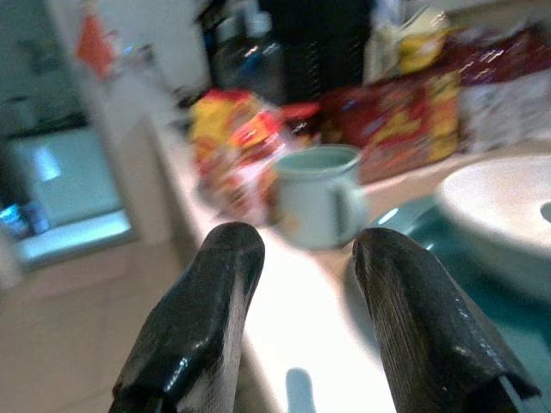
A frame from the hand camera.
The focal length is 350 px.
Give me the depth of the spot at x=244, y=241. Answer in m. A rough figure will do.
0.09m
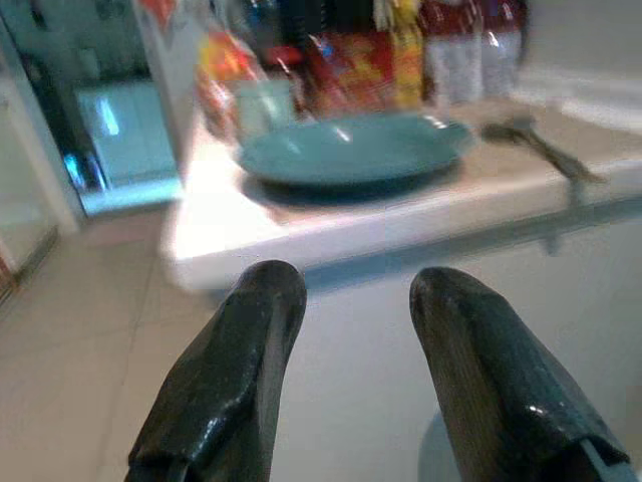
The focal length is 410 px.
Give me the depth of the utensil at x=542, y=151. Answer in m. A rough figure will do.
0.43m
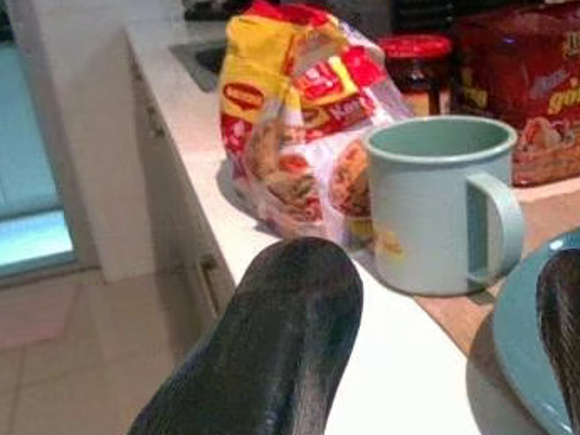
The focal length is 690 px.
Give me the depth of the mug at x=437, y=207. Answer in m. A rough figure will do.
0.33m
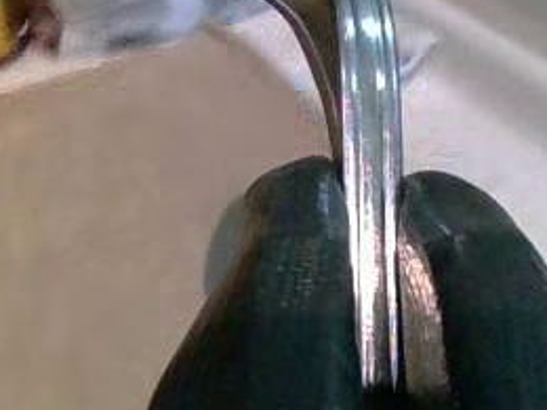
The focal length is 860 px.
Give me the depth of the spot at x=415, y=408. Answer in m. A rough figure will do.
0.07m
